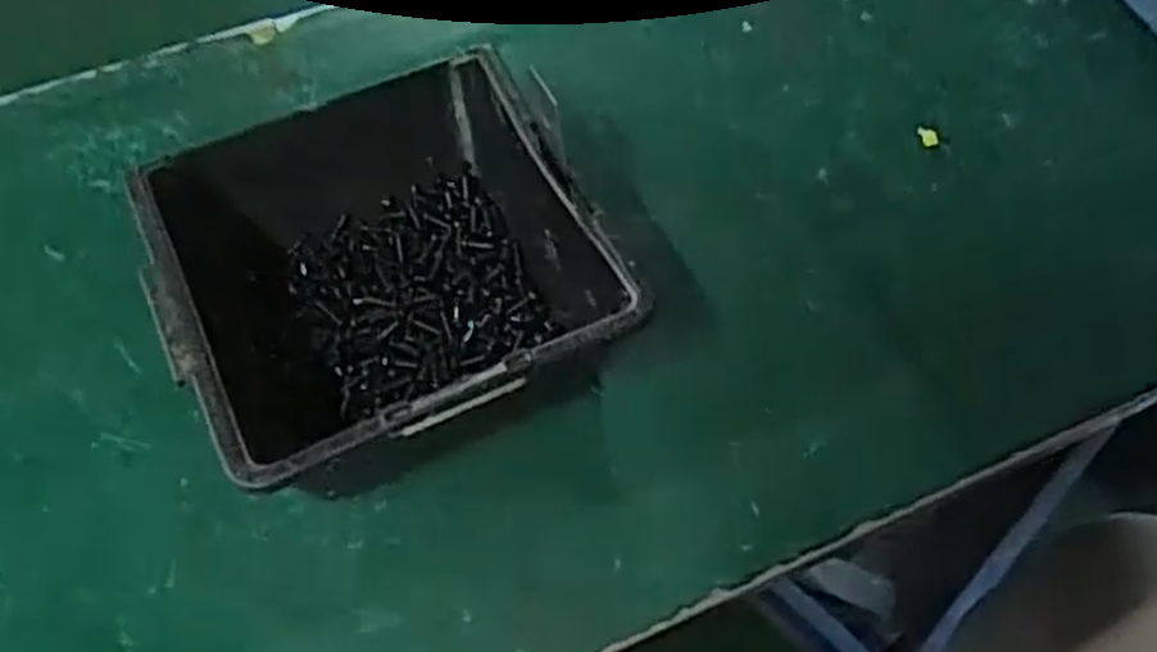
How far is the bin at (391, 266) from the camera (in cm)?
30.0
